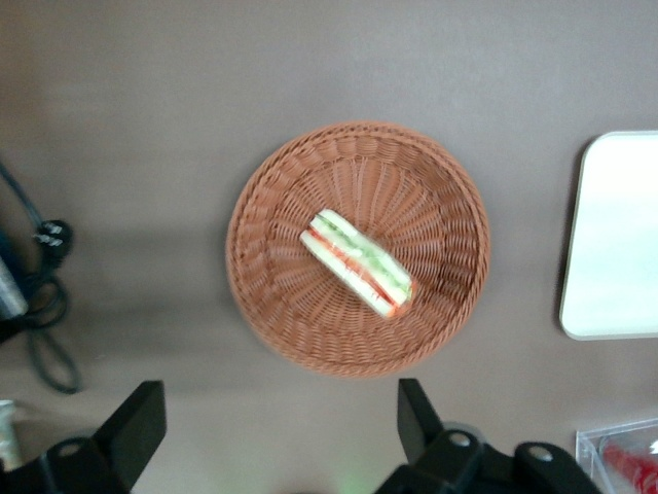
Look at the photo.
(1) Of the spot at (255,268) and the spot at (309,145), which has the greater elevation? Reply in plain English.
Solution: The spot at (309,145) is higher.
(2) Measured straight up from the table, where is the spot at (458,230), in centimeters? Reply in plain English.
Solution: Its height is 2.9 cm.
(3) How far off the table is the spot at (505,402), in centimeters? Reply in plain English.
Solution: Its height is 0.0 cm.
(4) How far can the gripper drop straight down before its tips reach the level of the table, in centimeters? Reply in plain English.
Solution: The drop is 33.3 cm.
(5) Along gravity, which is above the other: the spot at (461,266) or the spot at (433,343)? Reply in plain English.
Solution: It's the spot at (433,343).
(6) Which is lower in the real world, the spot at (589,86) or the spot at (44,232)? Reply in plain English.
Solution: The spot at (589,86) is lower.
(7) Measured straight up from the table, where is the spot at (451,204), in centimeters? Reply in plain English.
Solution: Its height is 3.0 cm.
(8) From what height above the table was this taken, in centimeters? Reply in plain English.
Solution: It's 47.7 cm up.
